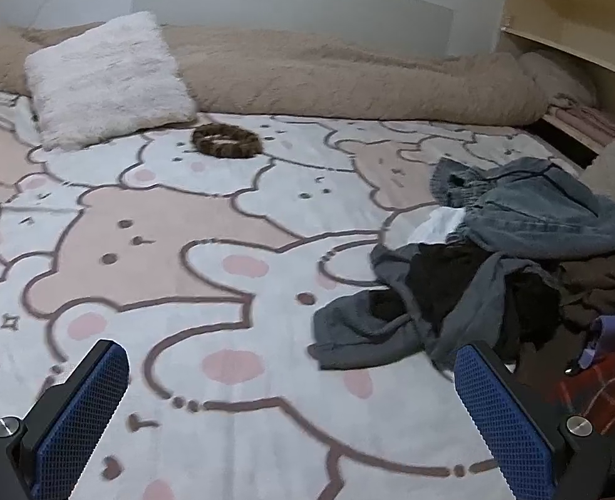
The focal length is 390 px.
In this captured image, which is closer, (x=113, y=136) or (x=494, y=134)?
(x=113, y=136)

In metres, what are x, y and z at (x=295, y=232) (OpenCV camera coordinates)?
(-0.018, -0.027, 0.582)

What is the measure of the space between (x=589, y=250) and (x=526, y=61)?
114.7 cm

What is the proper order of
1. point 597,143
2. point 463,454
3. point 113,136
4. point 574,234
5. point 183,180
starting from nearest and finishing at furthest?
point 463,454, point 574,234, point 183,180, point 113,136, point 597,143

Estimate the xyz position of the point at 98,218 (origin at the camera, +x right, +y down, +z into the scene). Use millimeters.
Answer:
(-330, -46, 545)

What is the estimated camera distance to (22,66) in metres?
0.751

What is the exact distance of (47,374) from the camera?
31.7cm

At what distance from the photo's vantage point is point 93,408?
79 mm

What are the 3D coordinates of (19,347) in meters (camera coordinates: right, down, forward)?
(-0.318, 0.113, 0.332)

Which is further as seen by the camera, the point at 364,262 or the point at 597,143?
the point at 597,143

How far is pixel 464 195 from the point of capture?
0.665 meters

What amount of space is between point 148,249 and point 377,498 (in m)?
0.420

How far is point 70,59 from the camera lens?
721 mm

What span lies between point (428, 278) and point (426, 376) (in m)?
0.136

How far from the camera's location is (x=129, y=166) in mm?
690

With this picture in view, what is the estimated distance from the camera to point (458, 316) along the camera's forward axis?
0.400 m

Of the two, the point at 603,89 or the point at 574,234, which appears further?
the point at 603,89

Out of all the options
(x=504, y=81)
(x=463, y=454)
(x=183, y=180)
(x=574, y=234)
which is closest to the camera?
(x=463, y=454)

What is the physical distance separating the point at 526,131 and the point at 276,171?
36.94 inches

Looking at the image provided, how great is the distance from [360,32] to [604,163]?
2.943 feet

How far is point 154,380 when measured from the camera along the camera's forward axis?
345mm

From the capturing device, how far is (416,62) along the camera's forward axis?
1.141 m
